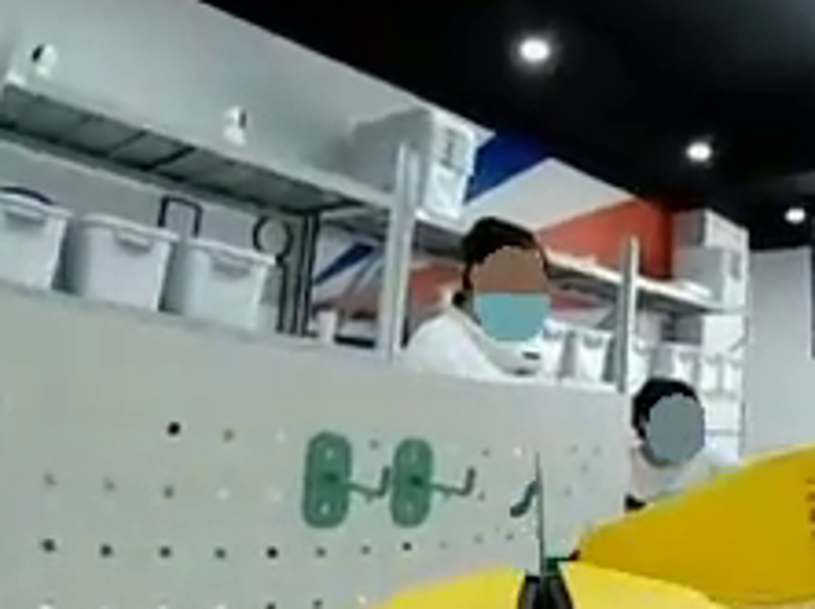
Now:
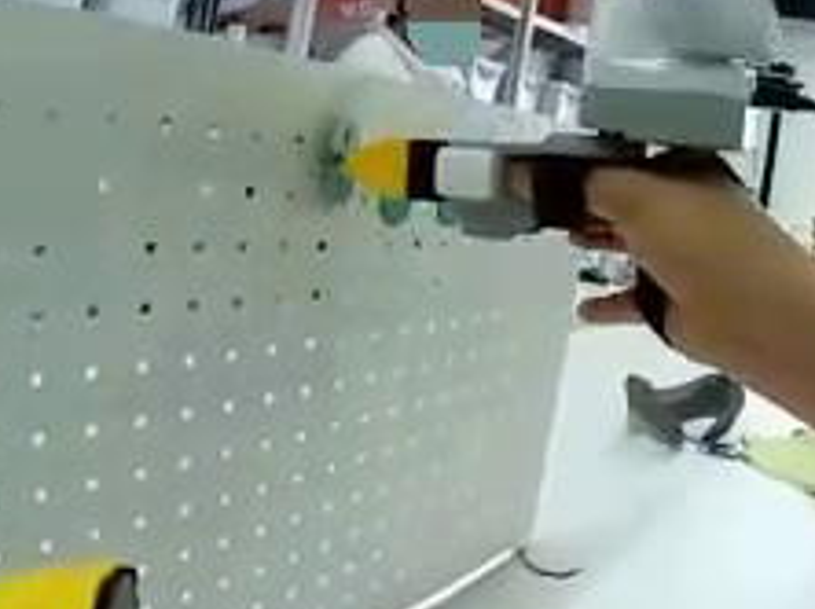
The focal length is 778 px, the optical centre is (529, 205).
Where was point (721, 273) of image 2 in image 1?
moved
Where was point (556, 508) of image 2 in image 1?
out of view
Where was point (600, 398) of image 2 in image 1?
out of view
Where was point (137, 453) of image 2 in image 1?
out of view
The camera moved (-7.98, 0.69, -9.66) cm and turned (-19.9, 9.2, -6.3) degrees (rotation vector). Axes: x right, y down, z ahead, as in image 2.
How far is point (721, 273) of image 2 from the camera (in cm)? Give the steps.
Same point in image 1: it moved, so can't triangulate
Depth by eye: about 27.0 cm
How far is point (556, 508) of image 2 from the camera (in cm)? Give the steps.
Same point in image 1: out of view, so can't triangulate
Depth by eye: about 73.8 cm
